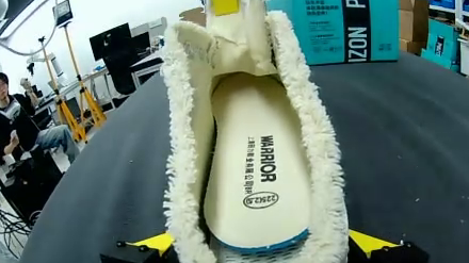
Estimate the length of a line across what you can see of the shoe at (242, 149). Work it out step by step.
True size ~ 6.7 cm
Endpoints: (168, 159), (334, 138)
Apparent size = sqrt((334 - 168)**2 + (159 - 138)**2) = 167 px
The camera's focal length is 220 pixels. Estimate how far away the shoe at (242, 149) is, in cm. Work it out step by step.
Distance from the camera = focal length * true size / apparent size = 220 * 6.7 / 167 = 8.8 cm
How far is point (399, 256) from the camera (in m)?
0.07
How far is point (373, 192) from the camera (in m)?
0.13
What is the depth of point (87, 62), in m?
2.64
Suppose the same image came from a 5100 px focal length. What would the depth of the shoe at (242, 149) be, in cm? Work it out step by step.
Distance from the camera = focal length * true size / apparent size = 5100 * 6.7 / 167 = 204.6 cm
